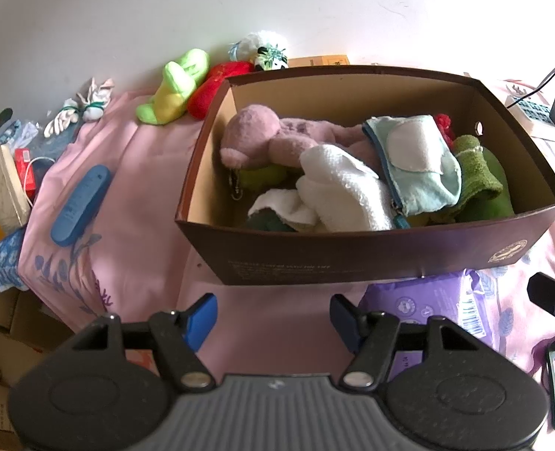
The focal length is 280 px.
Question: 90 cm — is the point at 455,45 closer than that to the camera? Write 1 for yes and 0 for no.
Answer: 1

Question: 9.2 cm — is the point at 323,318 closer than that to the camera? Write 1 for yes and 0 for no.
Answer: 0

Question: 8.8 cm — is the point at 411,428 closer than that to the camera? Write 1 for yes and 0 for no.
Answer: 1

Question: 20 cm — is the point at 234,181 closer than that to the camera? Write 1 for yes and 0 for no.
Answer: 0

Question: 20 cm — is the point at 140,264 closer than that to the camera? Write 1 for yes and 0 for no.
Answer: 0

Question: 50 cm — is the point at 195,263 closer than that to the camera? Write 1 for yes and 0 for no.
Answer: 1

